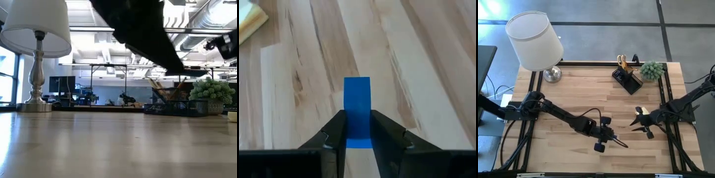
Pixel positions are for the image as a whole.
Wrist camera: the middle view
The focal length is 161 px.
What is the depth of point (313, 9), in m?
0.26
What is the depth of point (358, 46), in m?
0.22
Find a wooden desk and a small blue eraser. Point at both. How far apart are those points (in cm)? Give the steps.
Wooden desk: pixel (424, 74), depth ≈ 19.3 cm
Small blue eraser: pixel (357, 109), depth ≈ 10.3 cm
Gap across the image ≈ 9.3 cm
Depth gap = 19.3 − 10.3 = 9.0 cm
Total distance = √(gap across the image² + depth gap²) = √(9.3² + 9.0²) = 12.9 cm
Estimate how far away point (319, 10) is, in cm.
25.3
